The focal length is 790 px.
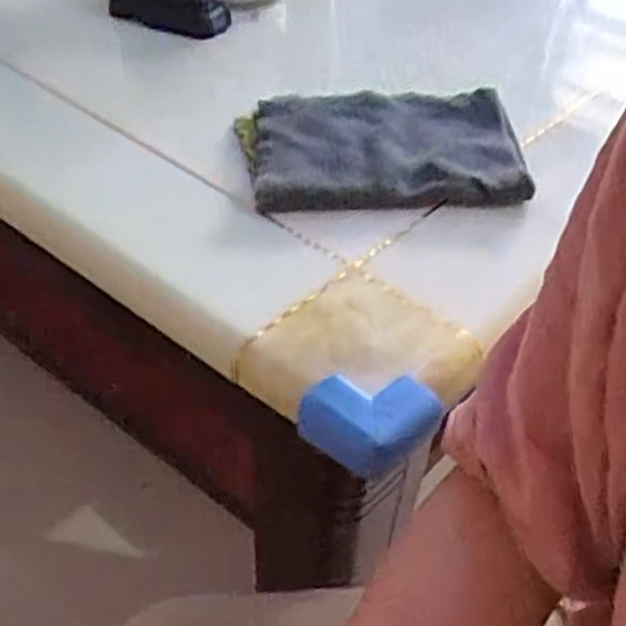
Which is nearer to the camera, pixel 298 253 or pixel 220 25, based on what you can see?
pixel 298 253

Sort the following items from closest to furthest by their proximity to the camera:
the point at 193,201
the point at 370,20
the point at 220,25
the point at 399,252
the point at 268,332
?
the point at 268,332 → the point at 399,252 → the point at 220,25 → the point at 193,201 → the point at 370,20

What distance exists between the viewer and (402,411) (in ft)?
1.445

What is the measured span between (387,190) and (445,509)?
286 mm

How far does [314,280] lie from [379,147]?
0.126 metres

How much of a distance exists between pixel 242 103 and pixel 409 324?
53.2 cm

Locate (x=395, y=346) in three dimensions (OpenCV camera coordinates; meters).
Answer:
(0.051, 0.021, 0.494)

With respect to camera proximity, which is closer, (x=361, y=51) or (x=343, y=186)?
(x=343, y=186)

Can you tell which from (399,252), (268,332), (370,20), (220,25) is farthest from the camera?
(370,20)

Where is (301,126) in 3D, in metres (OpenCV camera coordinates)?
(-0.008, -0.144, 0.642)

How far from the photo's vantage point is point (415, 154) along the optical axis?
2.057 feet

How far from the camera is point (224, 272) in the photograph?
552 mm

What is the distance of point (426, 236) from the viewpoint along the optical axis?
570 millimetres

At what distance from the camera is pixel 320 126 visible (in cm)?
64.5

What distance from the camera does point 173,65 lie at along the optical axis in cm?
82.5

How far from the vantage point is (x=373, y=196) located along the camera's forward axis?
23.40 inches

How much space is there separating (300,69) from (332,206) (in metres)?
0.462

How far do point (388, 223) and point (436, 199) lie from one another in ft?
0.144

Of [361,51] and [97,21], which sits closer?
[97,21]

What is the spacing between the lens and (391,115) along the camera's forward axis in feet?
2.154

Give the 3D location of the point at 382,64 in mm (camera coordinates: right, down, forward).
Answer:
(114, -394, 1319)

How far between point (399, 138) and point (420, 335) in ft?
0.672

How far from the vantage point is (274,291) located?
564 mm
